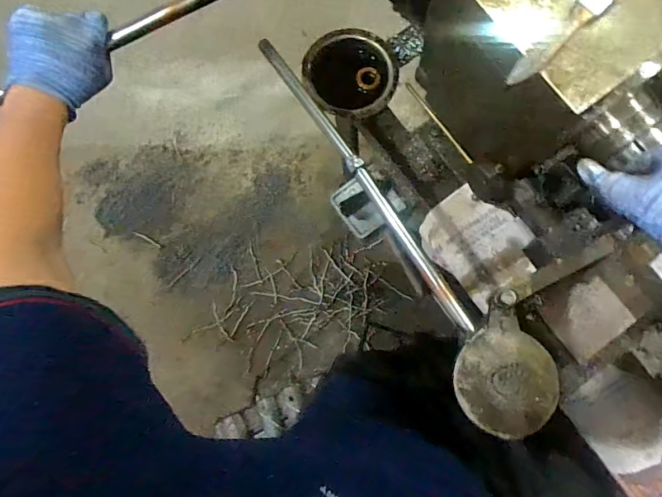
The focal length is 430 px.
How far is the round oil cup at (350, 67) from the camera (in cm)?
61.3
